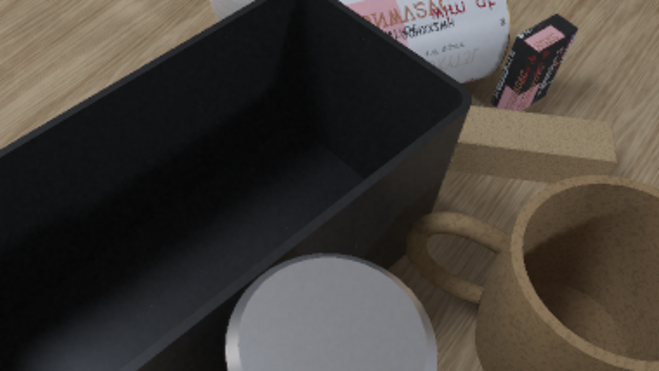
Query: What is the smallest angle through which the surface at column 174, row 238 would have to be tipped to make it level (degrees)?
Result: 0
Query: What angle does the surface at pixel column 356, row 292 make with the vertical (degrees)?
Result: 90
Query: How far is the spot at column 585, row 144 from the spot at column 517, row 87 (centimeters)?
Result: 5.4
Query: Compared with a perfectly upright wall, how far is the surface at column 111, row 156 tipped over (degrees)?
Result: 0
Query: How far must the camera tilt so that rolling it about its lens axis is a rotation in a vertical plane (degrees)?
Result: 53
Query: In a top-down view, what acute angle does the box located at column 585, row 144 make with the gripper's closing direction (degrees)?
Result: 10
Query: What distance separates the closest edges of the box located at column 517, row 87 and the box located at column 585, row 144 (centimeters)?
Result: 1.8
